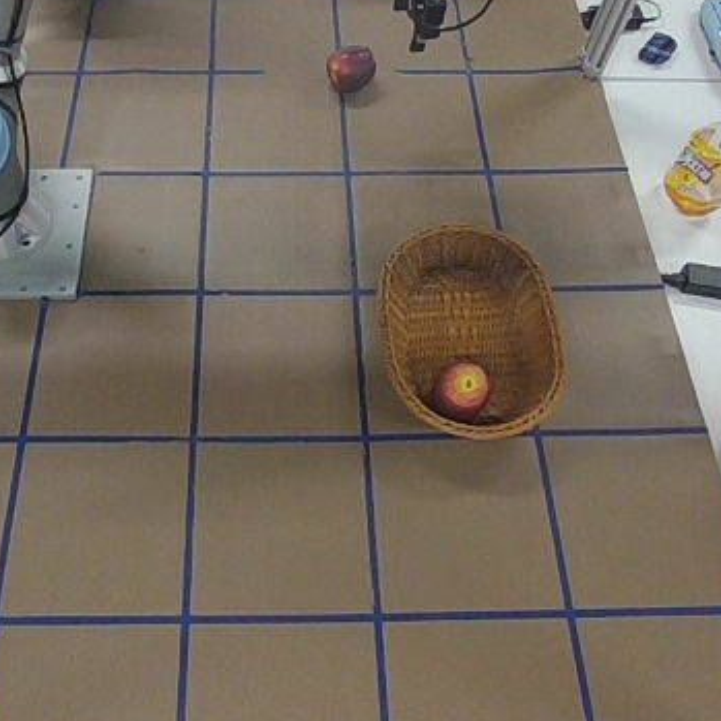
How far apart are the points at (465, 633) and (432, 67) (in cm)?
99.4
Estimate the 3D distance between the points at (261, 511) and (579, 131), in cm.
87.2
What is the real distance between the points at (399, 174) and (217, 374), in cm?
47.9
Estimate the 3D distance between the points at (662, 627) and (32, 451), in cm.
84.3
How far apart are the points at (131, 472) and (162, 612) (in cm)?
19.1
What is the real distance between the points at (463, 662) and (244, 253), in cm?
66.3
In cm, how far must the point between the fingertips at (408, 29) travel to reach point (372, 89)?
21.9
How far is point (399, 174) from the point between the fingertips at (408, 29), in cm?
23.3
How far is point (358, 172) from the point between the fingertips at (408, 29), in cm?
23.9
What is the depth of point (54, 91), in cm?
139.4
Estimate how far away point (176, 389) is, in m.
1.101
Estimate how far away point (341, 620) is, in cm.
94.5
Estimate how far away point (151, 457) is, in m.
1.051
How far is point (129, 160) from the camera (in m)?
1.312
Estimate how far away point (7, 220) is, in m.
1.124
